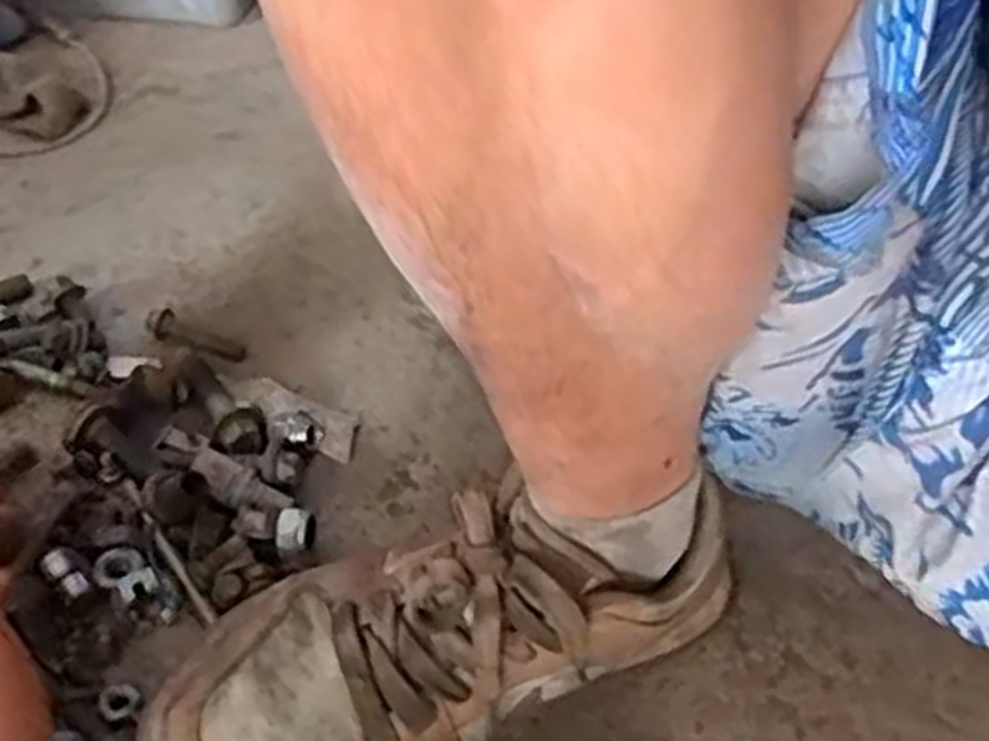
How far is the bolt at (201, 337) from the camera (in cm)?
61.9
